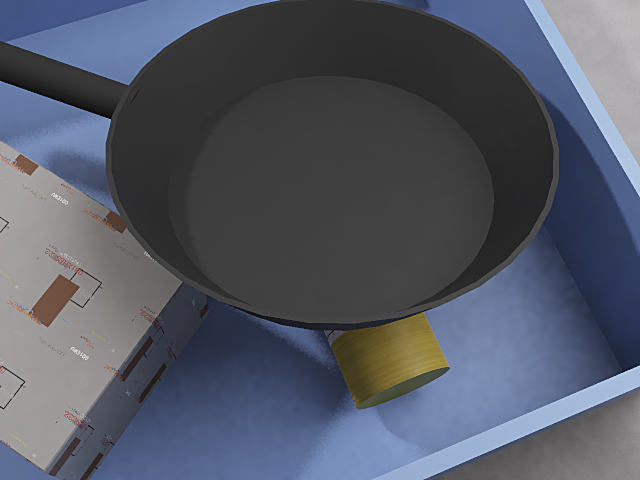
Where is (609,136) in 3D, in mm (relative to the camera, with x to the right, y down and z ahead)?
(160, -57, 461)

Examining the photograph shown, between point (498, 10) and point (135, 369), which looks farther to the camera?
point (498, 10)

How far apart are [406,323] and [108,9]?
12.83 inches

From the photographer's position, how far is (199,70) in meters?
0.502

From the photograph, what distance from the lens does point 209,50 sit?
1.653 ft

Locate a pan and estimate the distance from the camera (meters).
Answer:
[321,158], 0.490 meters

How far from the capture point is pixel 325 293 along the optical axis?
1.413 feet

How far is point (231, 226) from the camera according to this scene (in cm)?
45.8

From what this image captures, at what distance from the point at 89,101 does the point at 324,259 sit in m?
0.159

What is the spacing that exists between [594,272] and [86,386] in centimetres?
31.4

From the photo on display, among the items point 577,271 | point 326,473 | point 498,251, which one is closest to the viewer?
point 498,251

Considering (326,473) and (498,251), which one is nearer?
(498,251)

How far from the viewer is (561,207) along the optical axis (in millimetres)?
536

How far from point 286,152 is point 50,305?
15.9 cm

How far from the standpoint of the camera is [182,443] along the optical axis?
1.648 ft

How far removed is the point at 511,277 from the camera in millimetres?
553

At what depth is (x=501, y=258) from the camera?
40.3 centimetres

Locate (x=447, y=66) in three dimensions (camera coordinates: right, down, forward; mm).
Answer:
(78, -106, 508)
